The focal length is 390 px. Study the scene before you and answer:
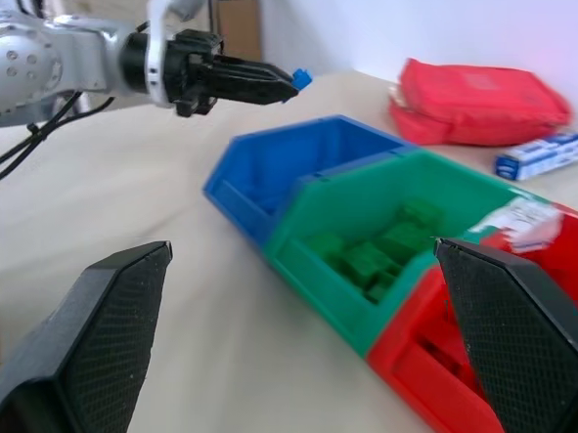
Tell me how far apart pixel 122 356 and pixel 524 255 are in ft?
0.898

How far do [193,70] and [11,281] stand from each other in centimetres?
22.6

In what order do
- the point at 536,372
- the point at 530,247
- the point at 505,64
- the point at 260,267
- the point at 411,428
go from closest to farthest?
the point at 536,372 → the point at 411,428 → the point at 530,247 → the point at 260,267 → the point at 505,64

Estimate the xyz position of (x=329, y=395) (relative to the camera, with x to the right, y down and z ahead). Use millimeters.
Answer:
(24, 108, 231)

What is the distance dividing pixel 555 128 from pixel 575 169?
0.076 metres

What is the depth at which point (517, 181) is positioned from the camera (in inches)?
18.24

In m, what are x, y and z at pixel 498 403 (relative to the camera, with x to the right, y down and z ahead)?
(0.041, 0.037, 0.075)

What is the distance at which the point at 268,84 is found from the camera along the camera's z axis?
307 mm

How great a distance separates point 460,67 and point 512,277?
67.6 cm

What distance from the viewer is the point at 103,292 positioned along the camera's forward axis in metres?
0.067

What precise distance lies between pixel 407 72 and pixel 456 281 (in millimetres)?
602

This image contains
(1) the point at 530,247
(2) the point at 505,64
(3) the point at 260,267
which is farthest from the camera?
(2) the point at 505,64

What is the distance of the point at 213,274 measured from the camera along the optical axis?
1.054ft

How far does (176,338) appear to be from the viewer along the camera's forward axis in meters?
0.264

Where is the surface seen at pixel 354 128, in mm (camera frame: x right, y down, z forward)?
(70, -94, 416)

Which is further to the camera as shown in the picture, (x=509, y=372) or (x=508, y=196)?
(x=508, y=196)

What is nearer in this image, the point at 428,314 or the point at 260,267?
the point at 428,314

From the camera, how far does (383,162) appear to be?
0.328 meters

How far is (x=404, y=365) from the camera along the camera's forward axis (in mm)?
210

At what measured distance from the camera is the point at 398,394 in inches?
8.20

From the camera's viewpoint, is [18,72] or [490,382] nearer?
[490,382]

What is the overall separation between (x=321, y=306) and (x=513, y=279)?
190 millimetres

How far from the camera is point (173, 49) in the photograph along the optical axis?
29.6cm
